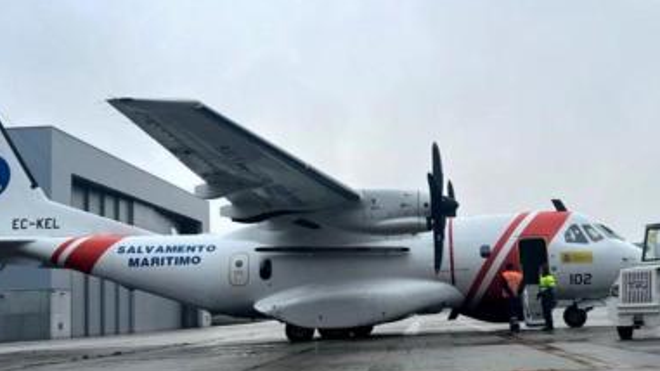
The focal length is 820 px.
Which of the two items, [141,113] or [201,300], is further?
[201,300]

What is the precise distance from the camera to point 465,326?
1157 inches

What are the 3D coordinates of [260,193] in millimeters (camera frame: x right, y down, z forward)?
(-1638, 195, 19734)

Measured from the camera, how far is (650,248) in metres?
18.3

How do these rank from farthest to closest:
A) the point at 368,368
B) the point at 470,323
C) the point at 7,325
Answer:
the point at 7,325
the point at 470,323
the point at 368,368

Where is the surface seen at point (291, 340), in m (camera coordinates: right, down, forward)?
(-1.00, 4.13, 21.73)

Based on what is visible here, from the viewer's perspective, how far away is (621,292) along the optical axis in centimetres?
1680

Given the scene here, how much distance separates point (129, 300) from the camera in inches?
2091

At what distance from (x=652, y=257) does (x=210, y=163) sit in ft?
34.0

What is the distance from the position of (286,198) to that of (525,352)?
26.0 feet

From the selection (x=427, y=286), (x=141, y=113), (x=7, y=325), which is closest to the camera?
(x=141, y=113)

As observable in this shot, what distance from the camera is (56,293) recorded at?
140 ft

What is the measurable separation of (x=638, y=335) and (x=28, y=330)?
32.8 meters

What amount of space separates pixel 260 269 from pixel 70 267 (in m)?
5.79

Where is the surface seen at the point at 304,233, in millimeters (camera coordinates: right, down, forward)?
(-666, 1253, 21457)

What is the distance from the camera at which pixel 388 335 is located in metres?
23.4

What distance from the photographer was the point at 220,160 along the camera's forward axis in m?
18.6

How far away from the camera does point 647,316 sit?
53.5ft

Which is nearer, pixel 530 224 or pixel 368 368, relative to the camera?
pixel 368 368

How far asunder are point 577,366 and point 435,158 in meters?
10.5

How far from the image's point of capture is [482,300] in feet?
70.5

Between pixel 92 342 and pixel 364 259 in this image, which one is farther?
pixel 92 342

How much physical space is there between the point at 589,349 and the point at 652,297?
128 inches
